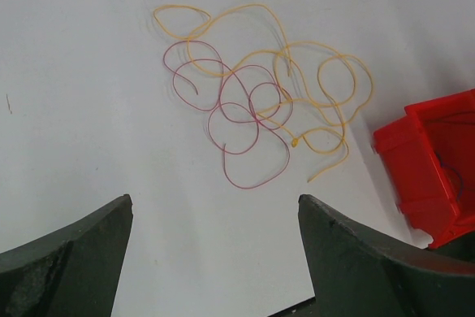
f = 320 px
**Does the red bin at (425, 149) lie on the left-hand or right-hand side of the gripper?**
right

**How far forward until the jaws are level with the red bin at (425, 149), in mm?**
175

